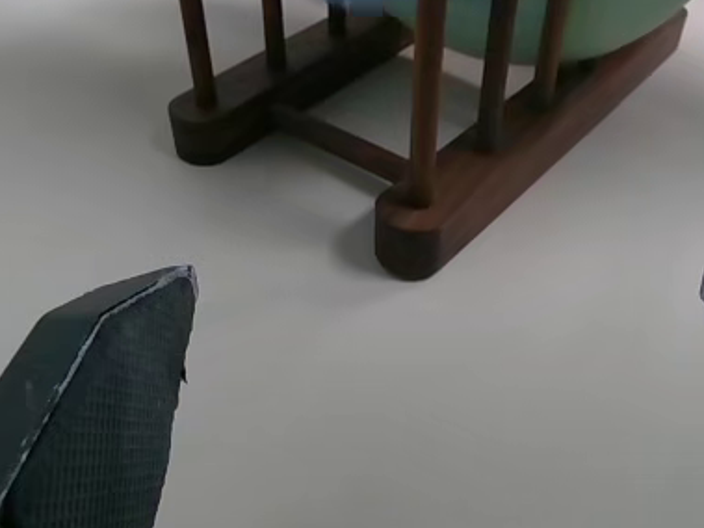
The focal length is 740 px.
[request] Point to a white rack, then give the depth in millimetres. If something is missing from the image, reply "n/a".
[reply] n/a
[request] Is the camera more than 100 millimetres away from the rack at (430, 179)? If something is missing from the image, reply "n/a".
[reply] Yes.
